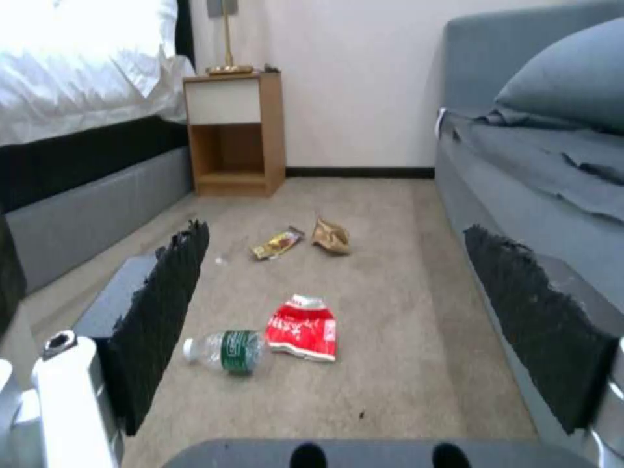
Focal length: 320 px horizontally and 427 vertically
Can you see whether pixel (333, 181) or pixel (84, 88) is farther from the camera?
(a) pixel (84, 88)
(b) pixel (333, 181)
b
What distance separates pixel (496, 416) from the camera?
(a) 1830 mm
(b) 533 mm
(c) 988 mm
b
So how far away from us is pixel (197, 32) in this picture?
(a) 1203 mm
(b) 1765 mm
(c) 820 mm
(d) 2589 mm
b
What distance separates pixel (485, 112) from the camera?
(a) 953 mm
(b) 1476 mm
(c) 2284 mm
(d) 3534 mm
a
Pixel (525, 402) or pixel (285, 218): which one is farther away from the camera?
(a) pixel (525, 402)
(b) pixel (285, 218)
b
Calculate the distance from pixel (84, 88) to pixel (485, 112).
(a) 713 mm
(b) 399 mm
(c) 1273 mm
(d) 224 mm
c
